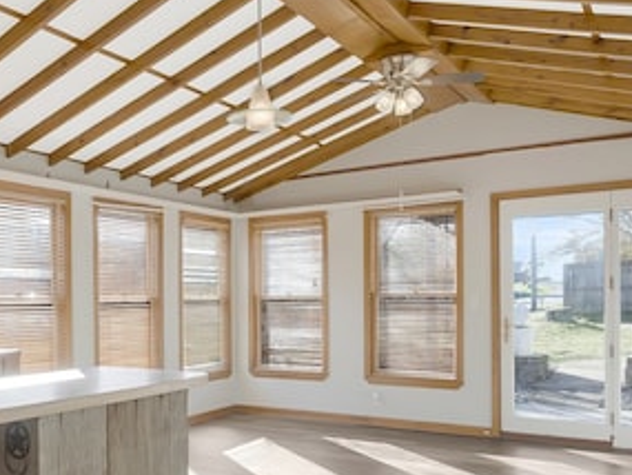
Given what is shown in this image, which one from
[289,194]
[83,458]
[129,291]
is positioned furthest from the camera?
[289,194]

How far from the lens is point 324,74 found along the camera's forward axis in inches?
230

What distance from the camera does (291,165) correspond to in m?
7.72

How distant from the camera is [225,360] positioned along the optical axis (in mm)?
7864

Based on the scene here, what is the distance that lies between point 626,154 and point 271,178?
3242 millimetres

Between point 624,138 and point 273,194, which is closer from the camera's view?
point 624,138

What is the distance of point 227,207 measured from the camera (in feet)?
26.4

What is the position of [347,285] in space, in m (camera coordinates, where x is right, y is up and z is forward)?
(0.28, -0.50, 7.54)

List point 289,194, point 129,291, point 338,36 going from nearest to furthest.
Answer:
1. point 338,36
2. point 129,291
3. point 289,194

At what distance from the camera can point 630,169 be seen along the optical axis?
6.60 m

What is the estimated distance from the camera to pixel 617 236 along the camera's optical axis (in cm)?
658

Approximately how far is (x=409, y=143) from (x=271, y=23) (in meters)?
2.96

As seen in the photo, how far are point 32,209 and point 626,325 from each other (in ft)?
16.2

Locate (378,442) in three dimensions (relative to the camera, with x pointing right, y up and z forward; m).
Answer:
(0.52, -1.82, 6.43)

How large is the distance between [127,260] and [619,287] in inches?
165

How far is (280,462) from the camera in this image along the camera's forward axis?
216 inches

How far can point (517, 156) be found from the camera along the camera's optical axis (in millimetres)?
7005

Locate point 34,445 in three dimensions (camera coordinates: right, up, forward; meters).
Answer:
(-0.95, -0.71, 2.27)

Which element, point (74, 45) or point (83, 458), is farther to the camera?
point (74, 45)

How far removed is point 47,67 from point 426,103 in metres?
3.71

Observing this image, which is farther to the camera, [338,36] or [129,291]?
[129,291]

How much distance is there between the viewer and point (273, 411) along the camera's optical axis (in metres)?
7.73

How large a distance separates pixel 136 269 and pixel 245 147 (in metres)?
1.54
